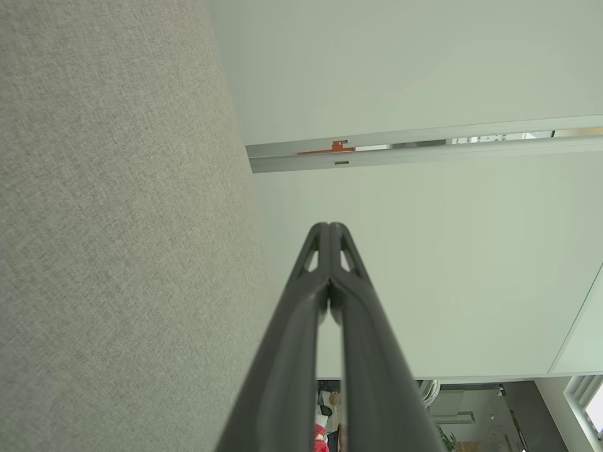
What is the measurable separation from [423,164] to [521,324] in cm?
66.1

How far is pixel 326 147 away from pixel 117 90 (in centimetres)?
57.8

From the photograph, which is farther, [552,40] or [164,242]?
[552,40]

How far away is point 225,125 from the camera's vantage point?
1.123 feet

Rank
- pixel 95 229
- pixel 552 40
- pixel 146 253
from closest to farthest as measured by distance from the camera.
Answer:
1. pixel 95 229
2. pixel 146 253
3. pixel 552 40

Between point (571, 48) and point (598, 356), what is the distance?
1027mm

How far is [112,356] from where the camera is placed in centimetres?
18.2

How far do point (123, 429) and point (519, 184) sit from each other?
2.802 ft

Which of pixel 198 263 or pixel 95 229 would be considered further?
pixel 198 263

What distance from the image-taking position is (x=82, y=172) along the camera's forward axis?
16.5cm

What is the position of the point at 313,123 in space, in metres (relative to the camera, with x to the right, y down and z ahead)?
(0.028, -0.237, 0.702)

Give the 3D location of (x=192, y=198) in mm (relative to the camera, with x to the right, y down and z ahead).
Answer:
(-91, -23, 263)

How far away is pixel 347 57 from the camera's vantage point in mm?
617

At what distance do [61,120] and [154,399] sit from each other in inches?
7.09

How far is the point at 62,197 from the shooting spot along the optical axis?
0.155 metres

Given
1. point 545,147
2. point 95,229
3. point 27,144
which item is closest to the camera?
point 27,144

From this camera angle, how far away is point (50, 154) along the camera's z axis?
0.149 m

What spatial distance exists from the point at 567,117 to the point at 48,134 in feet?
2.812

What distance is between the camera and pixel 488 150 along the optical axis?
0.678 meters

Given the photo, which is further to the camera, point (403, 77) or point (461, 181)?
point (461, 181)

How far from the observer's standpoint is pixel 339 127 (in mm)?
698

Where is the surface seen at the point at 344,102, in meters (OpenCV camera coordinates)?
(0.096, -0.274, 0.667)

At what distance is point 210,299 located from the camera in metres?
0.281
